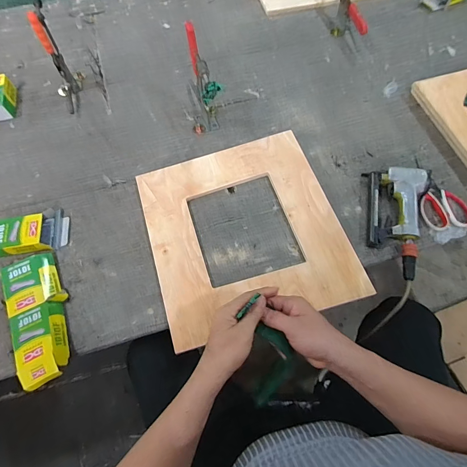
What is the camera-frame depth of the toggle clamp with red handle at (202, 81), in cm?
72.2
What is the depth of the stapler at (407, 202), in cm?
67.8
